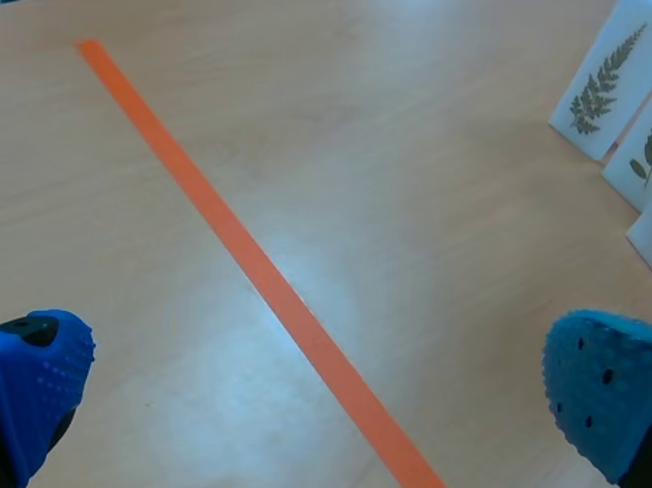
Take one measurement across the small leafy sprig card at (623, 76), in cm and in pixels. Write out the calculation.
Physical span ≈ 5.0 cm
Edges: (588, 52), (647, 92)
Apparent span = √((647 - 588)² + (92 - 52)²) = 71 px
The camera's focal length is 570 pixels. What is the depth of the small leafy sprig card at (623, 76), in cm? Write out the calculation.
Distance from the camera = focal length · physical span / apparent span = 570 · 5.0 / 71 = 40.1 cm
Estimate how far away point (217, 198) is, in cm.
38.9
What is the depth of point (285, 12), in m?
0.526
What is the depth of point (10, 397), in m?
0.088
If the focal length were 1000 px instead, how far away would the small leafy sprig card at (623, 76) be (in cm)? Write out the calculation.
Distance from the camera = focal length · physical span / apparent span = 1000 · 5.0 / 71 = 70.4 cm
